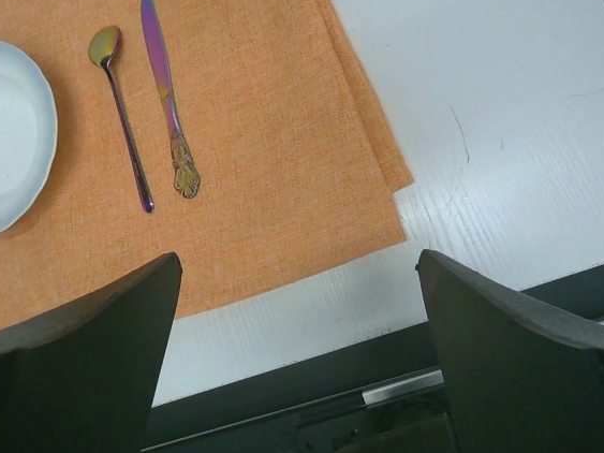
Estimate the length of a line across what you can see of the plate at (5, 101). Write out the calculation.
Actual size ≈ 18.6 cm
Edges: (7, 44), (7, 228)
Apparent size = 228 - 44 = 184 px
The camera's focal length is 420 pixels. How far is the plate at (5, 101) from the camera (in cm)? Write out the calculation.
Depth = focal length * actual size / apparent size = 420 * 18.6 / 184 = 42.5 cm
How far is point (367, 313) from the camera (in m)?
0.35
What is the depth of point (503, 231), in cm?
32.6
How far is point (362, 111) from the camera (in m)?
0.35
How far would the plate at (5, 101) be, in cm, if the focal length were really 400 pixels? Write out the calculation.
Depth = focal length * actual size / apparent size = 400 * 18.6 / 184 = 40.4 cm
